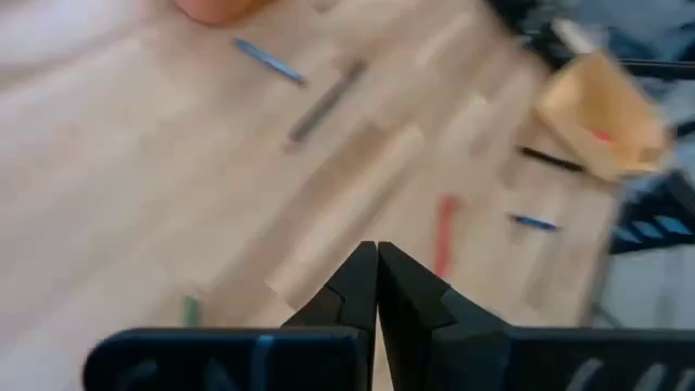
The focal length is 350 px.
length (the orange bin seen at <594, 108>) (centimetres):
21.0
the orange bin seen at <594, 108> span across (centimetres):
14.8
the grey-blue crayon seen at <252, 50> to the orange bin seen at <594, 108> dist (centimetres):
58.0
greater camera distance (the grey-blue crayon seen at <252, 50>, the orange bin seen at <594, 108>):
orange bin
